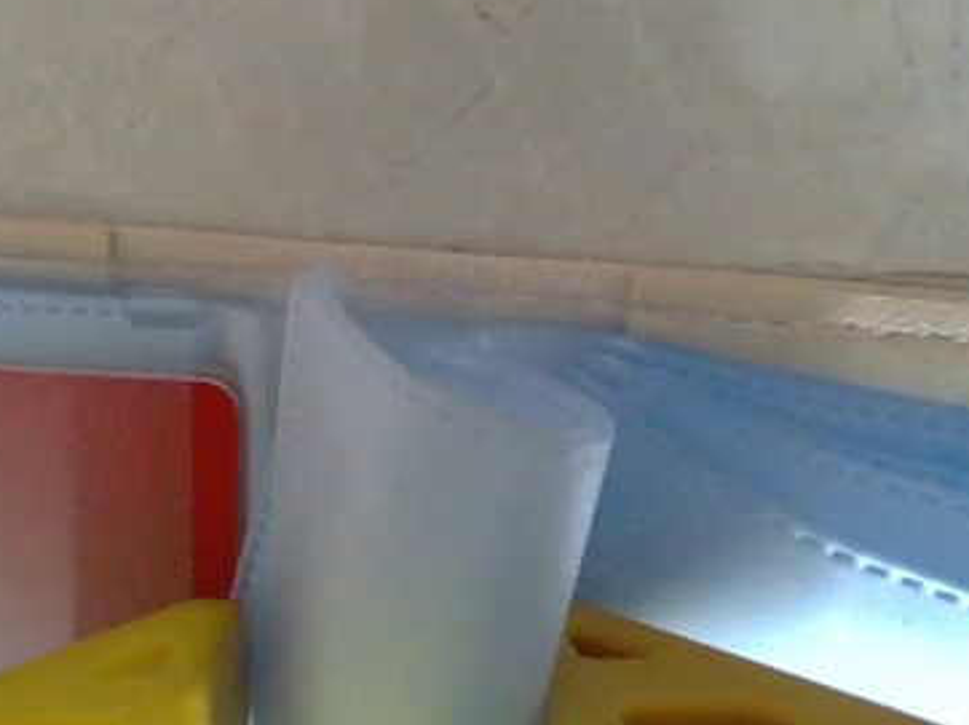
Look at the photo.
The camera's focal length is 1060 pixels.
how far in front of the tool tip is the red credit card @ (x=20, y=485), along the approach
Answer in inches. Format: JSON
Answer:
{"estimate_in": 0.3}
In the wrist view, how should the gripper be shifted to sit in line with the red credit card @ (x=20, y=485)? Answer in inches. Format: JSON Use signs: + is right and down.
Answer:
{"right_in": -1.2, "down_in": -0.5}
